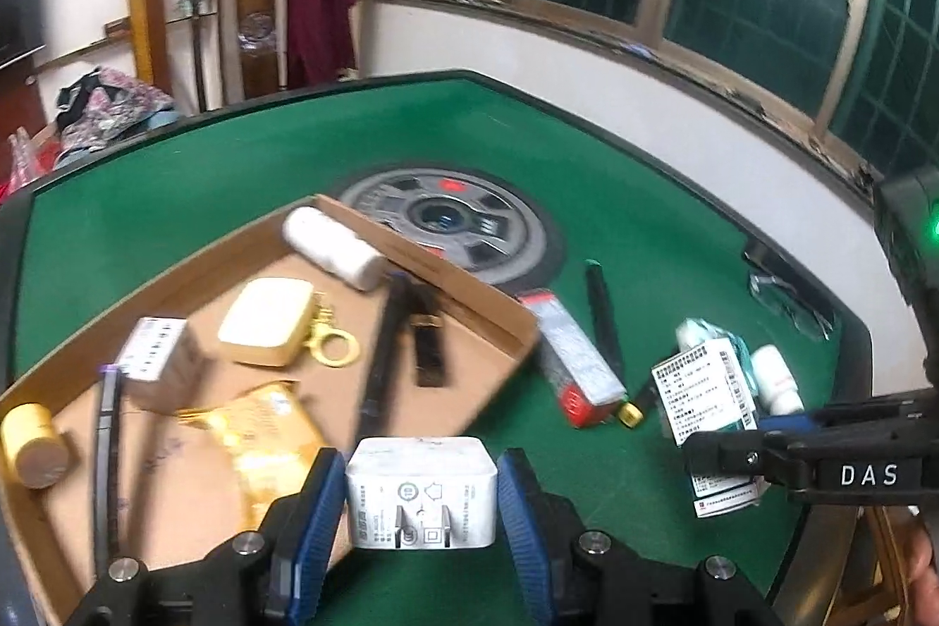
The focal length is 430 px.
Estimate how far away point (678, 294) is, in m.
0.354
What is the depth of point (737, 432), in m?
0.141
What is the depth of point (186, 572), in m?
0.071
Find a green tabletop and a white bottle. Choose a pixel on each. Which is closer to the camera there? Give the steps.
Green tabletop: pixel (670, 237), depth: about 42.3 cm
White bottle: pixel (332, 249), depth: about 29.4 cm
Depths: 29.4 < 42.3
Answer: white bottle
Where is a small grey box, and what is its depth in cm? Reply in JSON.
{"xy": [158, 357], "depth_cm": 20.5}
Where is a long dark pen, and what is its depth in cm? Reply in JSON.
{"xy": [377, 357], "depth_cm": 25.0}
